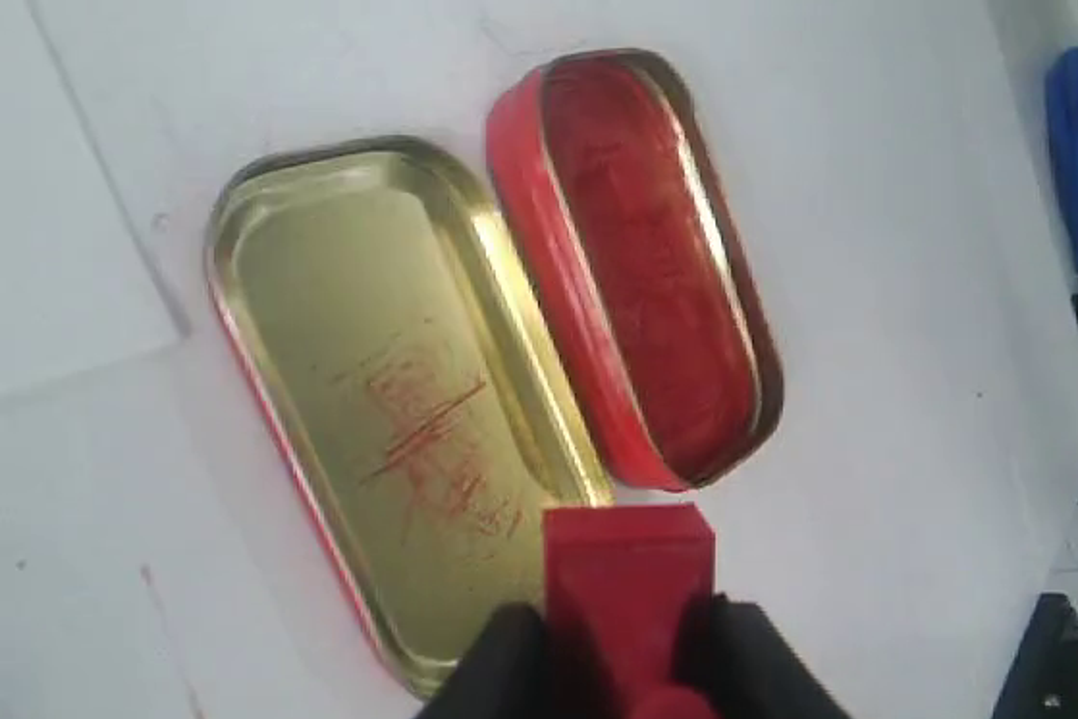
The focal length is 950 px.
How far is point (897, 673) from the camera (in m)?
0.407
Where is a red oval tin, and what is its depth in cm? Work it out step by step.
Location: (606, 184)
Endpoints: (563, 58), (709, 480)
Size in the image = √((709 − 563)² + (480 − 58)²) = 447 px
Real size ≈ 13.4 cm
Distance from the camera = focal length × real size / size in the image = 950 × 13.4 / 447 = 28.5 cm
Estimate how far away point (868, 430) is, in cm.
42.6
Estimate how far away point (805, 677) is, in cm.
9.6
